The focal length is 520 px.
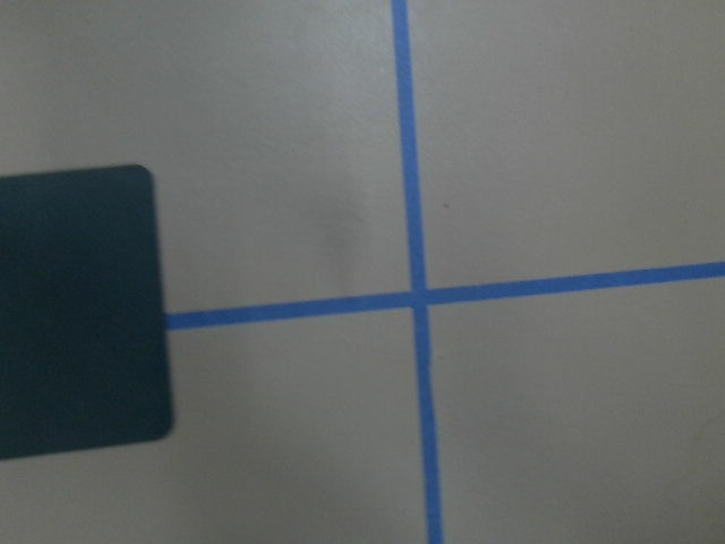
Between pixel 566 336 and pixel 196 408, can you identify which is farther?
pixel 566 336

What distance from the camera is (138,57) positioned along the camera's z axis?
30.0cm

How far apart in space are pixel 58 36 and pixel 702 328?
42.9 cm

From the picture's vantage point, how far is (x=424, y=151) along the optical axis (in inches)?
12.48

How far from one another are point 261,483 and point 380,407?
0.082m

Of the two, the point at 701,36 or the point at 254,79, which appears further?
the point at 701,36

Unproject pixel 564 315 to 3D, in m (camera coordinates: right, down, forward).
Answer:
(0.126, 0.028, 0.325)

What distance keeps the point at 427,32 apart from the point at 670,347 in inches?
9.86

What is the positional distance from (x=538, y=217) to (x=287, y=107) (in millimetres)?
167

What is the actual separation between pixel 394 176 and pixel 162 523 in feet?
0.794

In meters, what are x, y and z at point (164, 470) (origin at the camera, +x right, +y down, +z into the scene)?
(-0.113, 0.115, 0.298)

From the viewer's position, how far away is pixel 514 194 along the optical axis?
0.322 metres

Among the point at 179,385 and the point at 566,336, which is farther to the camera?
the point at 566,336

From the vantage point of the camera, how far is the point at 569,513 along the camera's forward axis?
32.4 centimetres

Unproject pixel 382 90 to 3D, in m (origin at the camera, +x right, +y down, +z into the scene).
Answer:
(0.012, -0.109, 0.315)

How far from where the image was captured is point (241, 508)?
0.303 m

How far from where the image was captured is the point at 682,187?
0.336 m

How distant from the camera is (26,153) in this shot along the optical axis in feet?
0.953

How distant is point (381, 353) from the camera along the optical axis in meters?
0.314

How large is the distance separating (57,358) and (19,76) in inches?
6.26

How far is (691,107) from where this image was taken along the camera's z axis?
1.107 ft
